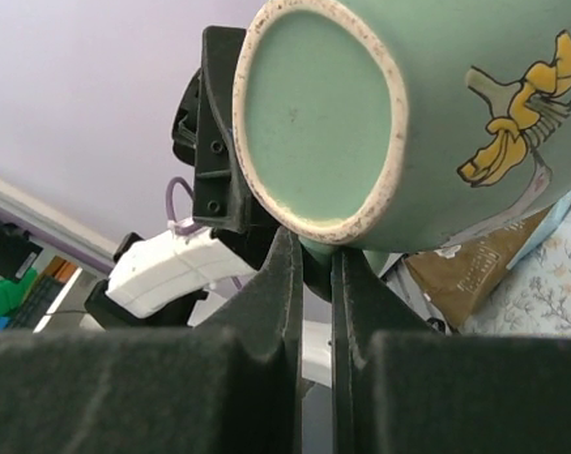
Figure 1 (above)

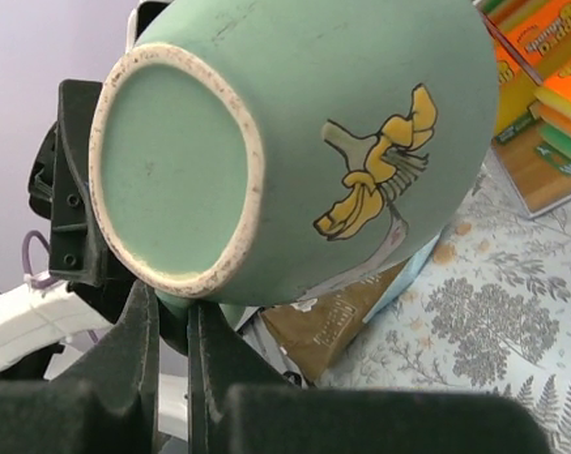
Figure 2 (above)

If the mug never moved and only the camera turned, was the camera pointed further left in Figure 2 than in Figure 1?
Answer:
No.
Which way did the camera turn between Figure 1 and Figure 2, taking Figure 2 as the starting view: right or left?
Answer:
Left.
